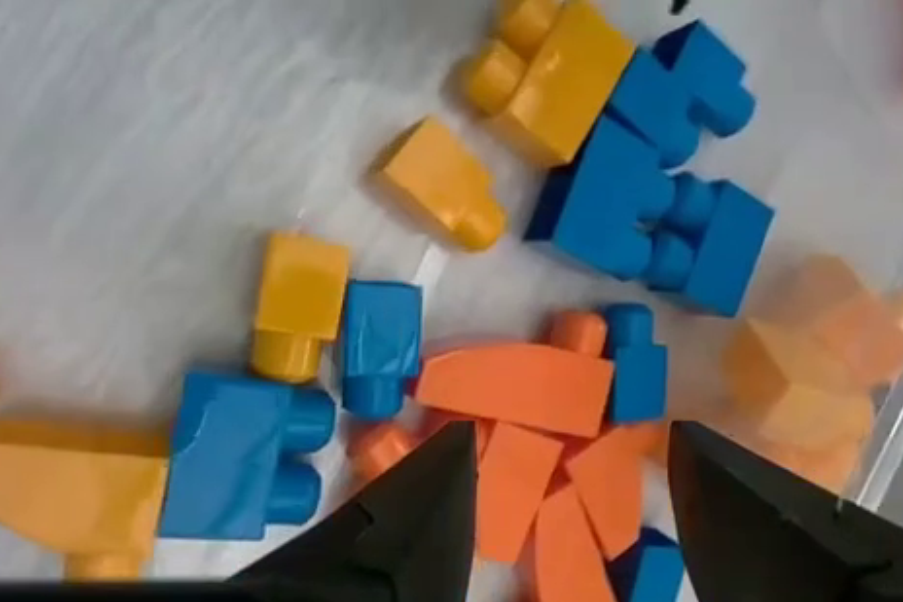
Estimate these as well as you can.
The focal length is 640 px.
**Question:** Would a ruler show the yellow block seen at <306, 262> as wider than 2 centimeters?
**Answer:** yes

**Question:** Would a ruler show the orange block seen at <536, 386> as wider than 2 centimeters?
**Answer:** yes

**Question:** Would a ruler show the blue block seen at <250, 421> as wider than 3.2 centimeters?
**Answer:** yes

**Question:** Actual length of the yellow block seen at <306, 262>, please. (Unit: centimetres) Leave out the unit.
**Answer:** 5.8

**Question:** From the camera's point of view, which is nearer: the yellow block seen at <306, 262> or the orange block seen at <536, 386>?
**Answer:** yellow block

